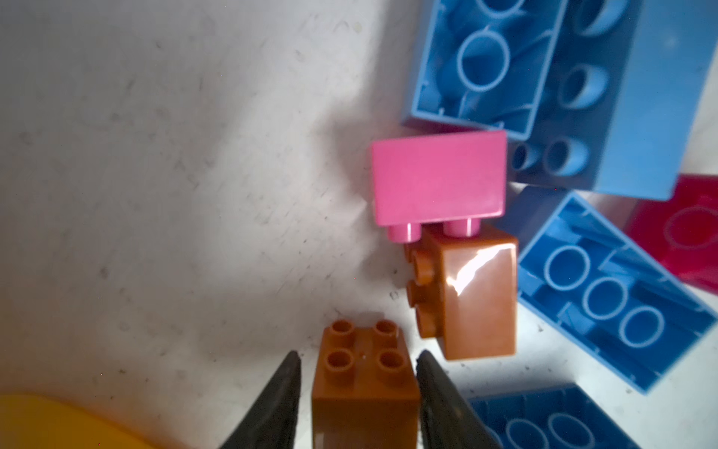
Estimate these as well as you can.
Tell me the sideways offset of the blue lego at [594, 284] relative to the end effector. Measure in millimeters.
To line the gripper up with the blue lego at [594, 284], it needs to move 71 millimeters right.

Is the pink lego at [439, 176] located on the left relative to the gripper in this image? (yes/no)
no

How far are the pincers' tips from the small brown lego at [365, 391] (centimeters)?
From the end effector fingertips to the small brown lego at [365, 391] it is 2.2 centimeters.

